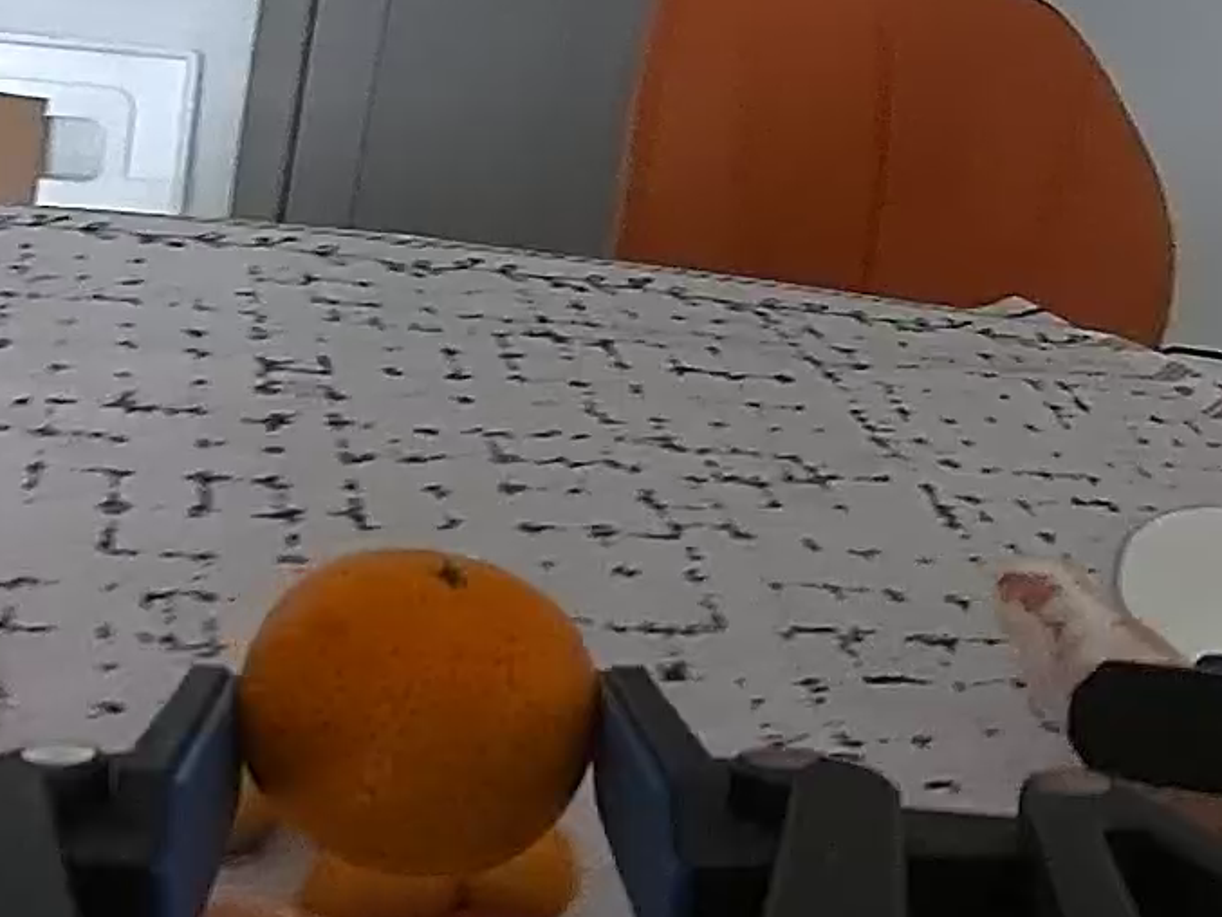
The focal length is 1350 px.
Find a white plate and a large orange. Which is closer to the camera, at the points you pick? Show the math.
White plate: pixel (1215, 578), depth ≈ 36.0 cm
Large orange: pixel (414, 692), depth ≈ 13.7 cm
Depths: 13.7 < 36.0
Closer to the camera: large orange
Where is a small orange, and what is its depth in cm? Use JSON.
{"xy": [553, 889], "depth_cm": 23.4}
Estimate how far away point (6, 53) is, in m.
1.635
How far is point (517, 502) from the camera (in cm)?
37.8
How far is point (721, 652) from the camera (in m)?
0.333
